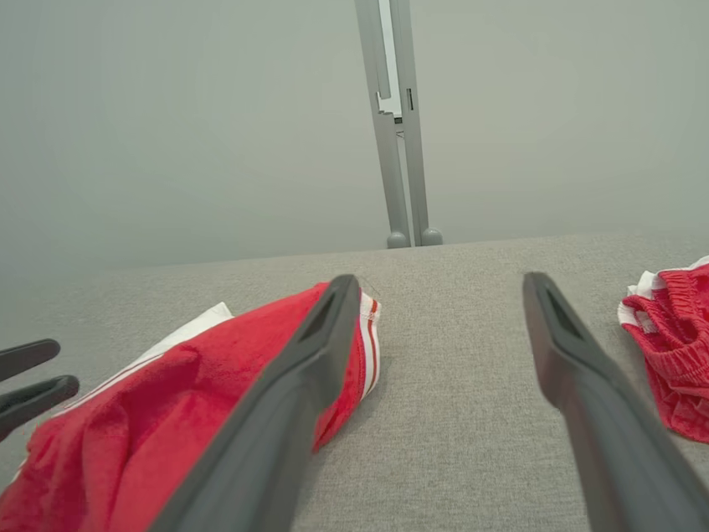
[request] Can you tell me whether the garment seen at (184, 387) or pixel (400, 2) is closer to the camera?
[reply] The nearer one is the garment seen at (184, 387).
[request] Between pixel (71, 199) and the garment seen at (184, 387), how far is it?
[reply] Somewhere around 32.0 in.
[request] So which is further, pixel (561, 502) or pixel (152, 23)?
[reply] Pixel (152, 23), by depth.
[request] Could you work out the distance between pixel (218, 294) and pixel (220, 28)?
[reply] About 18.7 in, straight-line.
